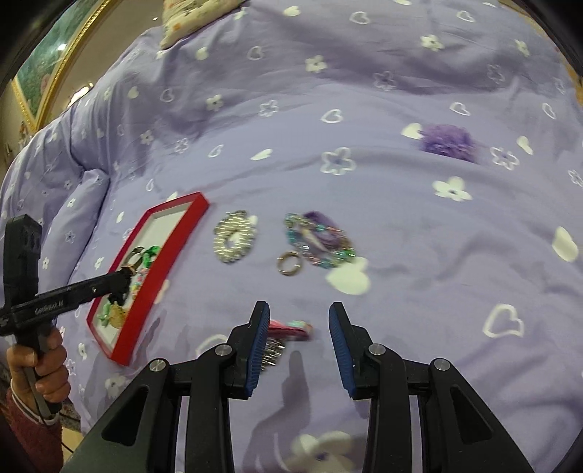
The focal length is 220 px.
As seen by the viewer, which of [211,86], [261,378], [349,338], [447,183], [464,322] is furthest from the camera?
[211,86]

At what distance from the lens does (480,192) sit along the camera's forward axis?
16.9 cm

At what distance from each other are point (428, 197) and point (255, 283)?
19.5 centimetres

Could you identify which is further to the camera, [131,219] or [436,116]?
[131,219]

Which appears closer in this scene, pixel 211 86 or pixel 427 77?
pixel 427 77

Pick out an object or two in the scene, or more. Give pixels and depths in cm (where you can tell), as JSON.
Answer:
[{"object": "fluffy purple scrunchie", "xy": [446, 142], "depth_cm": 19.9}, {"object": "metal ring", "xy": [289, 263]}, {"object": "lilac bedspread", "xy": [364, 91], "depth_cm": 33.0}]

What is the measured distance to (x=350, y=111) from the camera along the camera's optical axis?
12.88 inches

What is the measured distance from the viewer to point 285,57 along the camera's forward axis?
343 millimetres

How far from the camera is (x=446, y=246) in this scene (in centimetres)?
16.0

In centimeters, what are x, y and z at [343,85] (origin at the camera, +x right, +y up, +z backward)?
(9.3, 32.0, -34.3)

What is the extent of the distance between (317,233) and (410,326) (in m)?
0.112

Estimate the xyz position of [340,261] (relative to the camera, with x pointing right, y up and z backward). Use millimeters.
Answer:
(39, -10, -194)

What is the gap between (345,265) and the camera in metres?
0.190

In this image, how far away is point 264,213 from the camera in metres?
0.269

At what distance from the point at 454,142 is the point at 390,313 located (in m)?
0.214

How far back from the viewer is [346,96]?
0.341 m

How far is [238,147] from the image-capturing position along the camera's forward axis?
388mm

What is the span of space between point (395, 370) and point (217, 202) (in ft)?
1.085
